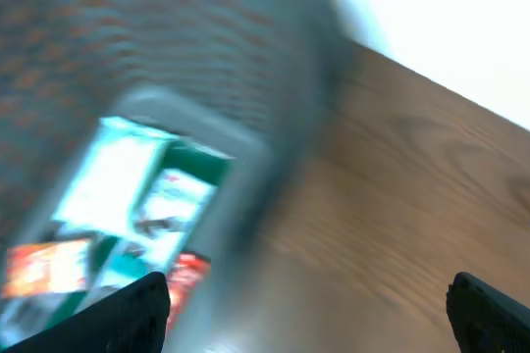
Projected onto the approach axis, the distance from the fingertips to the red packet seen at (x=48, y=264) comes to 7.8 inches.
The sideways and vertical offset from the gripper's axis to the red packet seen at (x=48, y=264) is 11.2 inches left and 6.6 inches down.
